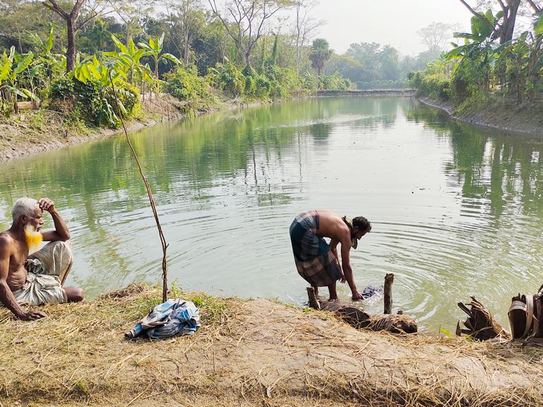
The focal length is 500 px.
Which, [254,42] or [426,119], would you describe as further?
[254,42]

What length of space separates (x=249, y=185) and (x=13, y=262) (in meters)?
6.70

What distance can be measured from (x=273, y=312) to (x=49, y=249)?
2052 millimetres

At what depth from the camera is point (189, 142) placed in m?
17.9

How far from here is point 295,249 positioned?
4899 millimetres

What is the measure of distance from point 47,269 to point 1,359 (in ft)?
4.04

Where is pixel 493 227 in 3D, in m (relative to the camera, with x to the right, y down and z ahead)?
(3.16, 0.34, 7.07)

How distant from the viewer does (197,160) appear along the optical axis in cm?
1386

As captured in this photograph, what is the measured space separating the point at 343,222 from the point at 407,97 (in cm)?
5386

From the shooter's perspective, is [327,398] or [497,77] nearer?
[327,398]

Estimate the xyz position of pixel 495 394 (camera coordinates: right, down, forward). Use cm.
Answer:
(125, 107, 278)

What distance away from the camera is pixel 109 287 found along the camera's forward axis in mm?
5595

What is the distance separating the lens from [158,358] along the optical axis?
3171 millimetres

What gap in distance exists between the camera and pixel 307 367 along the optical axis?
119 inches

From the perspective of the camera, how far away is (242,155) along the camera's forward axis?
48.2 feet

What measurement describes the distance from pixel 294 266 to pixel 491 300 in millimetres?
2222

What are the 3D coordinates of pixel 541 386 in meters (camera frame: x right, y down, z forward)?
(1.52, 1.03, 2.79)

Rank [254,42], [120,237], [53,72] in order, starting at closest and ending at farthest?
[120,237] → [53,72] → [254,42]

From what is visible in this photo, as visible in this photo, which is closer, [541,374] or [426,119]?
[541,374]

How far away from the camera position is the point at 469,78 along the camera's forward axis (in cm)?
2315

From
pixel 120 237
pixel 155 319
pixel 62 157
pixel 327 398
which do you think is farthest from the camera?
pixel 62 157

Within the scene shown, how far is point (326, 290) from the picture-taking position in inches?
218

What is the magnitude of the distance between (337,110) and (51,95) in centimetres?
2196
